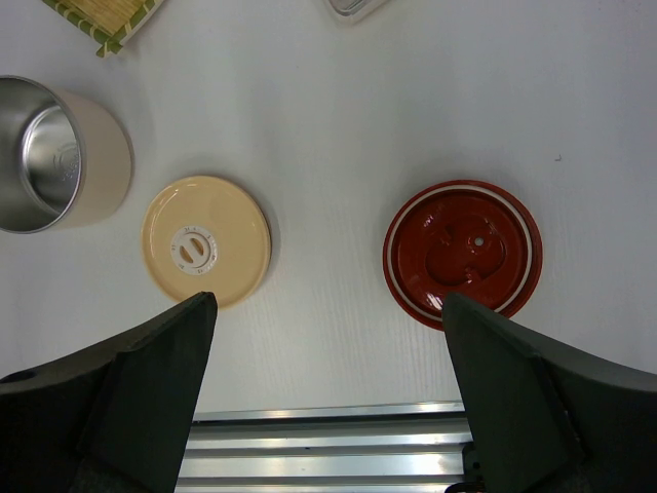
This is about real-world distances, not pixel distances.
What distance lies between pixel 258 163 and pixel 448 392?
247mm

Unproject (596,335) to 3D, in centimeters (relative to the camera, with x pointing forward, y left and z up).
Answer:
(31.0, -20.6, -6.6)

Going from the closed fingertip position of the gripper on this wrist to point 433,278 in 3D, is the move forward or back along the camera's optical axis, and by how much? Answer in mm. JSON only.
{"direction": "forward", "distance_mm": 167}

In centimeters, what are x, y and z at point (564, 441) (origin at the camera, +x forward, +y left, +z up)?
(7.2, -4.2, -3.5)

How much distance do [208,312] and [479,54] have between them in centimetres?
27.2

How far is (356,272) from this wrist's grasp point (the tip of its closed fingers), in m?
0.184

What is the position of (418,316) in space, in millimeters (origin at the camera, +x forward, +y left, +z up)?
(318, -68, -52)

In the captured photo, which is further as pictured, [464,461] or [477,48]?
[464,461]

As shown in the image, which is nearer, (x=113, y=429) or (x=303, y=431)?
(x=113, y=429)

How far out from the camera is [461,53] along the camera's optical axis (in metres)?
0.296

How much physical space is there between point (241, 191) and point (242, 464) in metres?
0.254

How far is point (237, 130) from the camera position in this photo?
33.0cm

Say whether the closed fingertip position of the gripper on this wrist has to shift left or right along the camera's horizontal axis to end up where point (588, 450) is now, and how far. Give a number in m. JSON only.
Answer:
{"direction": "right", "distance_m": 0.044}

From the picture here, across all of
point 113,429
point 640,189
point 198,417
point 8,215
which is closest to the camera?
point 113,429

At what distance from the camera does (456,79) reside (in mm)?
299

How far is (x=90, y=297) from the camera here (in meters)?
0.373

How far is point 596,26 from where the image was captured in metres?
0.280

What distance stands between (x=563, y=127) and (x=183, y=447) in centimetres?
31.4

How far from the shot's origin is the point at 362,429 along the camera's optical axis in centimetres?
35.3

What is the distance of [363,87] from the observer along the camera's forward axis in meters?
0.310

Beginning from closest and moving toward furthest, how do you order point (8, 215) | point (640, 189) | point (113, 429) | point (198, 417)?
point (113, 429)
point (640, 189)
point (8, 215)
point (198, 417)

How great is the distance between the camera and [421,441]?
1.132 feet

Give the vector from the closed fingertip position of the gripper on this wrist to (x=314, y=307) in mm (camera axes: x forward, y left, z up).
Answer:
(193, 14, -29)

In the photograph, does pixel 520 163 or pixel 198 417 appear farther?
pixel 198 417

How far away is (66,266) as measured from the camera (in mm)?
373

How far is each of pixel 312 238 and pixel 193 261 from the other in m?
0.104

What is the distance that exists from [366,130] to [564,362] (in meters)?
0.261
